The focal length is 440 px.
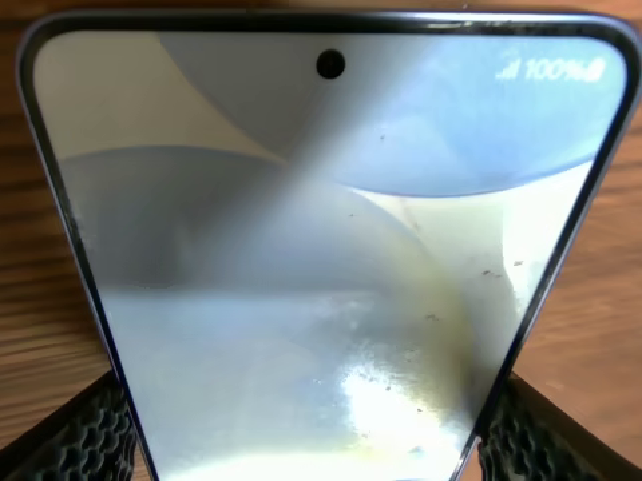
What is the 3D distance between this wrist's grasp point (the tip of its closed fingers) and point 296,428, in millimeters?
8

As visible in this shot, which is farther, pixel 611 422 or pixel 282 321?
pixel 611 422

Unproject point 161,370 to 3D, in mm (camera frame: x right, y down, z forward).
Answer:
(-31, 25, 83)

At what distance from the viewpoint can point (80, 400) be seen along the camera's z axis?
0.241 feet

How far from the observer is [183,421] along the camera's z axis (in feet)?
0.298

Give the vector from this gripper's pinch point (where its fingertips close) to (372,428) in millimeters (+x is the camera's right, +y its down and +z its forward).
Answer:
(19, 7, 1)

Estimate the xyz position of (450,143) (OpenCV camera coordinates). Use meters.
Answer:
(0.018, -0.014, 0.062)

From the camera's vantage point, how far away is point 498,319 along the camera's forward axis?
3.16 inches

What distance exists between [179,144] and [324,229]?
0.025 m

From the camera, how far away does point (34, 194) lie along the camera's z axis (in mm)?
74

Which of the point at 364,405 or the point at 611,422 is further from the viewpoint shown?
the point at 611,422

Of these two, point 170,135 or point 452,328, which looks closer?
point 170,135

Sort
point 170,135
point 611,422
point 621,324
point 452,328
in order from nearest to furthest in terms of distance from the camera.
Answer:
1. point 170,135
2. point 452,328
3. point 621,324
4. point 611,422

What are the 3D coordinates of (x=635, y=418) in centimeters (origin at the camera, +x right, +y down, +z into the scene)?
(13.7, 7.8, 19.7)

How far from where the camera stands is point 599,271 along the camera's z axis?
12.8cm

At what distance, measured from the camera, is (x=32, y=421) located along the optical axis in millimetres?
109

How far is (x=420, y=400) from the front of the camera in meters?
0.091

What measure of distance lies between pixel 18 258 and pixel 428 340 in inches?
3.18

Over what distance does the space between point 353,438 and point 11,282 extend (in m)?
0.080

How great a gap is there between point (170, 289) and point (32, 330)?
4.5 cm

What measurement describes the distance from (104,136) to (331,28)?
0.034m

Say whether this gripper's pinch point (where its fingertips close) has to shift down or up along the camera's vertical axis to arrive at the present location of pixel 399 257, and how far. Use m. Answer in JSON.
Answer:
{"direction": "up", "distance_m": 0.031}

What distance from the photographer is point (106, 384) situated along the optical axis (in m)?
0.082

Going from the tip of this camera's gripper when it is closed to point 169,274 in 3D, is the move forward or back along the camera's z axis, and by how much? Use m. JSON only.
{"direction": "back", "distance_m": 0.024}

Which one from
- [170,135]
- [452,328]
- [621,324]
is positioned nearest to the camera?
[170,135]

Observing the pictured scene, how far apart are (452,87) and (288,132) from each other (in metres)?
0.022

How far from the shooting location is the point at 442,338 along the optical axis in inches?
3.24
